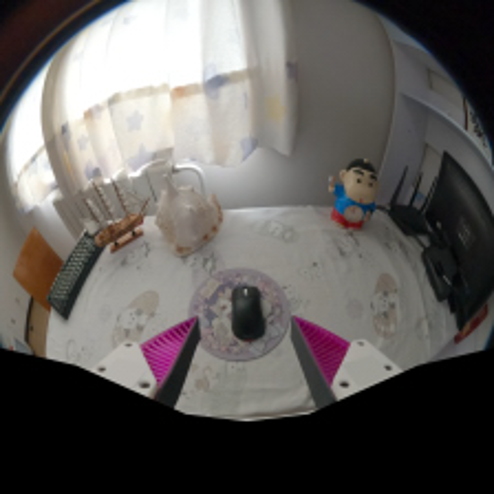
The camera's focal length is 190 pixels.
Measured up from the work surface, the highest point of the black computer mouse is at 1.7 inches.
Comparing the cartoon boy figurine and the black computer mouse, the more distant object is the cartoon boy figurine.
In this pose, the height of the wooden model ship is 5.9 inches.
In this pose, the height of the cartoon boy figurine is 8.5 inches.
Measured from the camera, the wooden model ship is 18.7 inches away.
